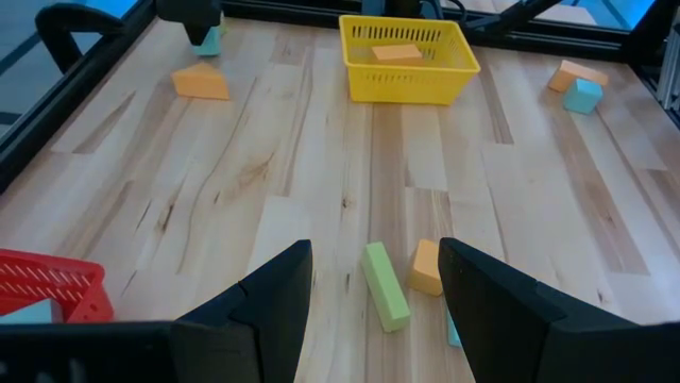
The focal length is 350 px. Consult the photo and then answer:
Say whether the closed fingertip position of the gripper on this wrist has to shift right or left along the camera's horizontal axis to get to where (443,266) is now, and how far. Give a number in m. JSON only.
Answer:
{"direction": "right", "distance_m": 0.019}

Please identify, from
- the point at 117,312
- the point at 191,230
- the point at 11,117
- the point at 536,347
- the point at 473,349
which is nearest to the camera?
the point at 536,347

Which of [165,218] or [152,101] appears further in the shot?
[152,101]

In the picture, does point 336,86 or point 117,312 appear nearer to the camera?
point 117,312

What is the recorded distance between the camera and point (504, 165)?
37.2cm

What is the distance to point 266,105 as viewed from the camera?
1.309ft

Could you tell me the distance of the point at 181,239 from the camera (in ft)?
0.94

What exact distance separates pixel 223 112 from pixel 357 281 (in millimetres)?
244

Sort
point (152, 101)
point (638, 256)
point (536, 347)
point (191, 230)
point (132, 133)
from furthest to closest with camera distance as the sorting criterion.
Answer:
point (152, 101)
point (132, 133)
point (638, 256)
point (191, 230)
point (536, 347)

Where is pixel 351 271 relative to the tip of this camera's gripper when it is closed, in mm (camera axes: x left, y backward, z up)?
(4, -173, -44)

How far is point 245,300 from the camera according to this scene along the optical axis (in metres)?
0.07

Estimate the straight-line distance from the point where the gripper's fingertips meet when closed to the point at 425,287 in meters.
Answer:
0.18

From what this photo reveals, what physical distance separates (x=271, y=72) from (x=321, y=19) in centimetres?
14.2

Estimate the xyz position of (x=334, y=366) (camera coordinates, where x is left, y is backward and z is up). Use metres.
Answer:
(0.007, -0.238, -0.119)

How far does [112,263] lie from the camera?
0.883 feet

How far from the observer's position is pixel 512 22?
1.628 ft

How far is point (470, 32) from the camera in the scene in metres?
0.51

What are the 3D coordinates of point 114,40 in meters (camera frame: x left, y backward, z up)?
(0.285, -0.423, 0.191)

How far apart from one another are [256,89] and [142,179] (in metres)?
0.17

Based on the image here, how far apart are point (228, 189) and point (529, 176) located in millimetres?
310

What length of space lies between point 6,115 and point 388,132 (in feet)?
6.09

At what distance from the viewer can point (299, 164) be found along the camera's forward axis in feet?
1.14

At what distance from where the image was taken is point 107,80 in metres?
0.40

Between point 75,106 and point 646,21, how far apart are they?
75.0cm

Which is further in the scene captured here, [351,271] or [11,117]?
[11,117]

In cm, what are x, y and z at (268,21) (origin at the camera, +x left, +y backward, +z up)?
(11.3, -51.2, 25.9)

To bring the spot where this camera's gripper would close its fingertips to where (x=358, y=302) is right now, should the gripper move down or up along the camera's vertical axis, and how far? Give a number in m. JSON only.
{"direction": "down", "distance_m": 0.064}
